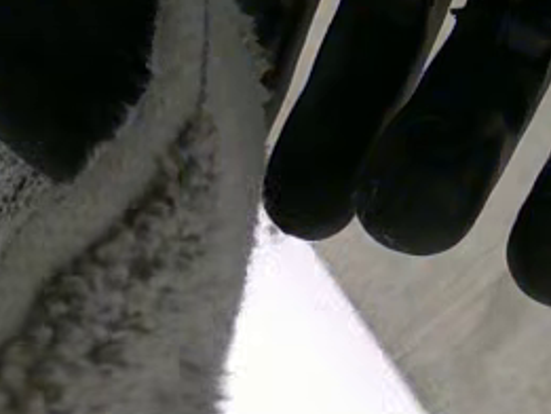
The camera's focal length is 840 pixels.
Find the distance between the surface at (425,303) and the surface at (381,284). Don't use digits.
Answer: forty-six millimetres
I'd like the distance from the camera to the surface at (239,404). Don't use digits.
Answer: five hundred thirty-three millimetres
Please report the distance between the lens and the surface at (355,402). Don't use digits.
Answer: six hundred ten millimetres
Along the viewing direction, how far away is the surface at (476,360)? Don't use digits.
Answer: six hundred forty-nine millimetres
